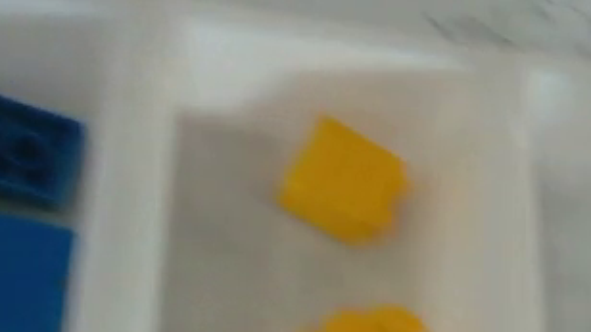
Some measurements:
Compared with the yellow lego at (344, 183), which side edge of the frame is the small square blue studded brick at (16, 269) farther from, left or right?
Right.
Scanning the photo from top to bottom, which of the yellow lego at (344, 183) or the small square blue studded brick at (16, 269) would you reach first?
The yellow lego.
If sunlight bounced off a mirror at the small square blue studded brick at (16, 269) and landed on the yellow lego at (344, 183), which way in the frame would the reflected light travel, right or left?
Right.
